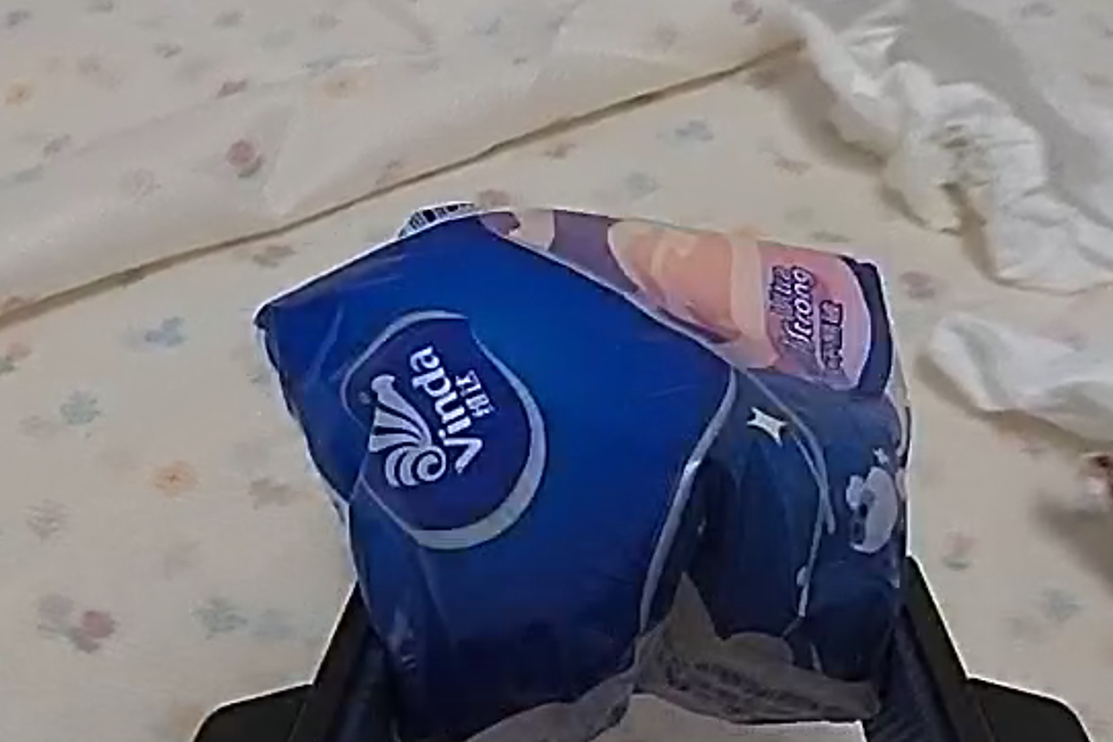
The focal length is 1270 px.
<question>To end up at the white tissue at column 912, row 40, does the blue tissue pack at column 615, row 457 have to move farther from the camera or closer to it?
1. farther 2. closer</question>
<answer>1. farther</answer>
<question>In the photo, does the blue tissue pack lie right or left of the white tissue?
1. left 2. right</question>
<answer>1. left</answer>
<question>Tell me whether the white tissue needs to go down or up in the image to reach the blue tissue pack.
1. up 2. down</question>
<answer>2. down</answer>
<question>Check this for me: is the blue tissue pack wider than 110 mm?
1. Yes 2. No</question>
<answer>2. No</answer>
